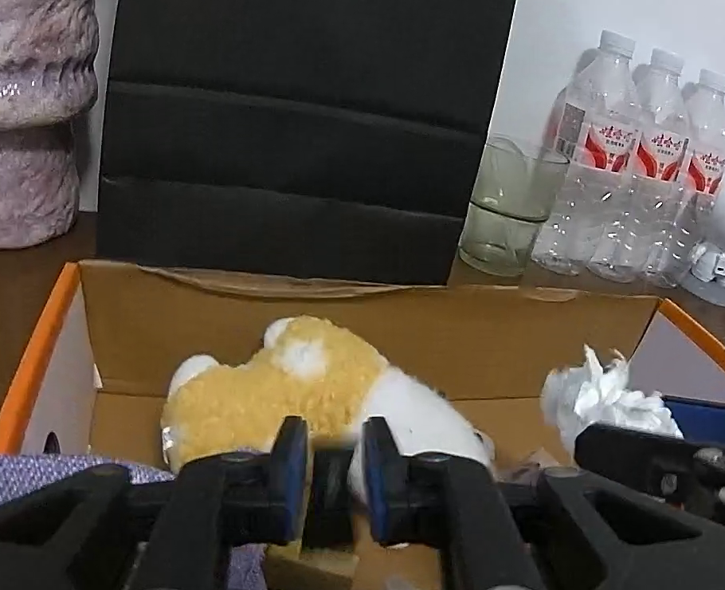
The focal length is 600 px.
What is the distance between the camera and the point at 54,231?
1.318ft

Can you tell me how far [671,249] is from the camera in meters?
0.560

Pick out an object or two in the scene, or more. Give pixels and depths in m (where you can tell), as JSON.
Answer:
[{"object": "black paper bag", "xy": [307, 68], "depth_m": 0.357}, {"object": "glass", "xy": [508, 212]}, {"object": "purple vase", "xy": [14, 85], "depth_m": 0.318}, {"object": "open cardboard box", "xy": [46, 355], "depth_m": 0.187}, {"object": "dark-topped yellow sponge", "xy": [329, 506]}]

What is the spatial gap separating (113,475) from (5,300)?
0.298 meters

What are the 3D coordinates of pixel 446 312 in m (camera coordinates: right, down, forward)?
(0.042, 0.009, 0.296)

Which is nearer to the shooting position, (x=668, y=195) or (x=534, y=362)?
(x=534, y=362)

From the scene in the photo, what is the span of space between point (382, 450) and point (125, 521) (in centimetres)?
5.1

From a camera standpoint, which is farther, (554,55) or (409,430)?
(554,55)

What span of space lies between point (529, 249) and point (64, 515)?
48.0 cm

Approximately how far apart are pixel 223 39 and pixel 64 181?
16.7 centimetres

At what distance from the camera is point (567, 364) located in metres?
0.336

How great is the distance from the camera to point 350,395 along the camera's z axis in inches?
9.19

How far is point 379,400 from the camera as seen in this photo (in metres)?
0.235

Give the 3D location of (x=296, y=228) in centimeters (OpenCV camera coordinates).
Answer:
(-4.5, -4.5, 40.2)

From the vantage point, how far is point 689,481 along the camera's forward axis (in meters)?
0.136

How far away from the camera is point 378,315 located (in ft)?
0.941

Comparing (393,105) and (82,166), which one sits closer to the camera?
(393,105)

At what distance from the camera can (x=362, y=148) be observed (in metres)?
0.385
